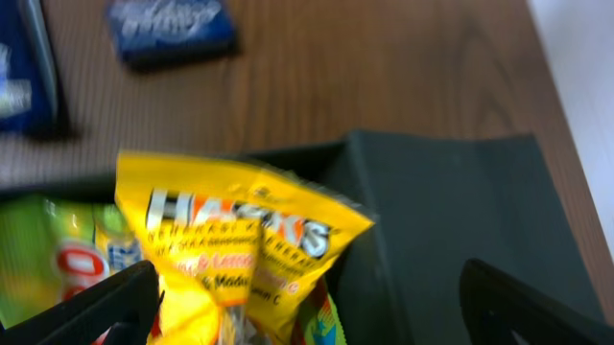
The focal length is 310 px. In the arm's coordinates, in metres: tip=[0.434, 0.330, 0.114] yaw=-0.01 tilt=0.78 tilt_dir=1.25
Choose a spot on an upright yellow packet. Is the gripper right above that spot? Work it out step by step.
Upright yellow packet: pixel (230, 250)
Spot straight below the gripper: (266, 278)
Gap right in the image ~ -0.019 m
Gap up in the image ~ 0.013 m
Image right, in the arm's axes = (cos(yaw), sin(yaw)) = (cos(-0.01), sin(-0.01)) = (1.000, -0.010)
Image up, in the arm's axes = (-sin(yaw), cos(yaw)) = (0.010, 1.000)
Move = gap right * image right + gap up * image up = -0.019 * (1.000, -0.010) + 0.013 * (0.010, 1.000) = (-0.019, 0.013) m
New position = tip + move = (0.434, 0.330) + (-0.019, 0.013) = (0.415, 0.343) m
Distance to move = sqrt((-0.019)**2 + 0.013**2) = 0.023 m
Lined up (within 0.02 m)? 0.023 >= 0.02, so no
